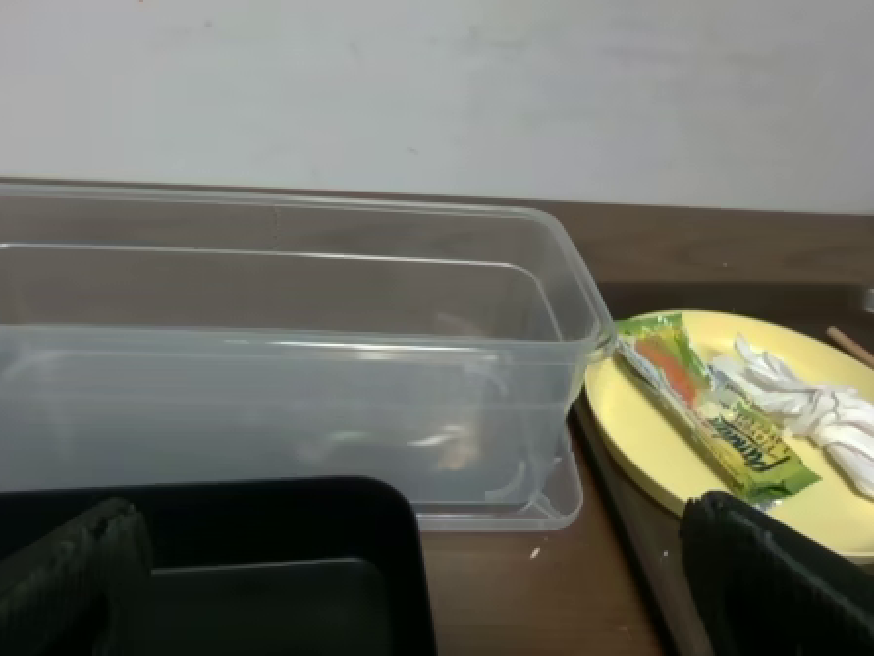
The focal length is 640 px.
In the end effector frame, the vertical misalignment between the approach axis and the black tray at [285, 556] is 14.2 centimetres down.
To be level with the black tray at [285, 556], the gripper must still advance 12.3 centimetres.
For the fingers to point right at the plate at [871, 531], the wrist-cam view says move down.
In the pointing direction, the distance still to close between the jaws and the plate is 14.8 centimetres.
